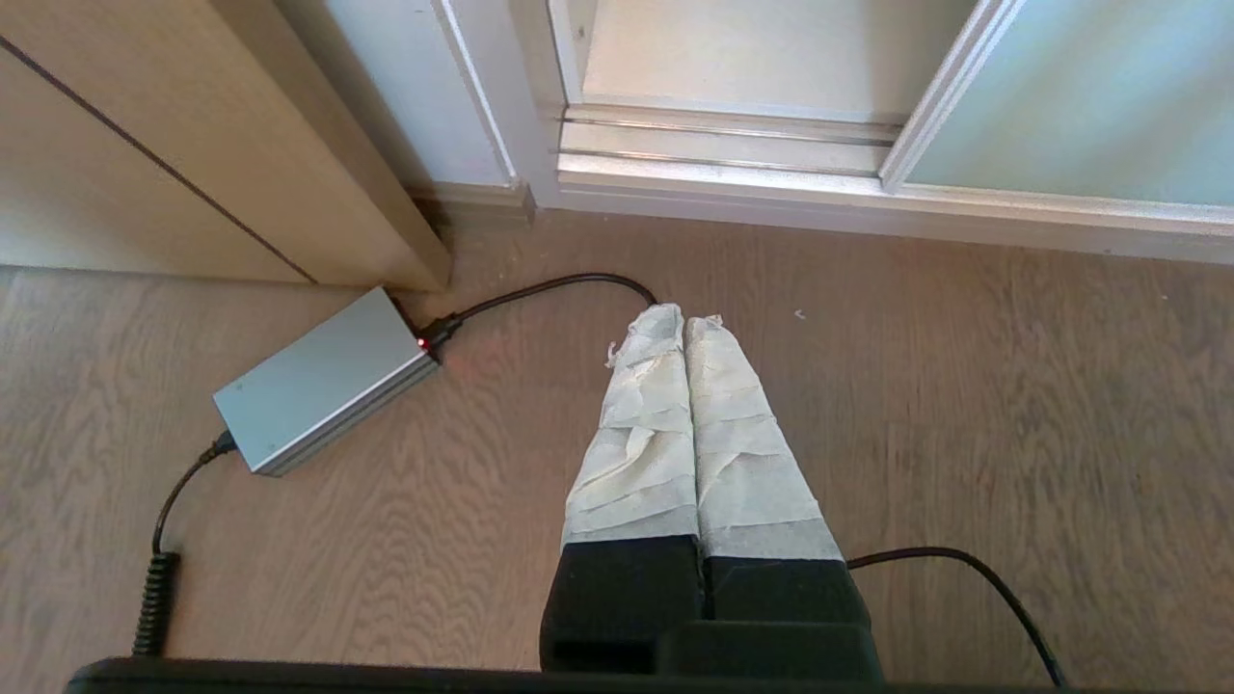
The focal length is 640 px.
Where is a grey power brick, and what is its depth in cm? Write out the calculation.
Pixel: (322, 380)
Edges: (235, 442), (410, 328)
Apparent size = √((410 - 235)² + (442 - 328)²) = 209 px
True size ≈ 21.1 cm
Distance = focal length · true size / apparent size = 640 · 21.1 / 209 = 64.6 cm
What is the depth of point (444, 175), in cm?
69.1
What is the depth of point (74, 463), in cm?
70.2
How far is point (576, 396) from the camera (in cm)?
70.1
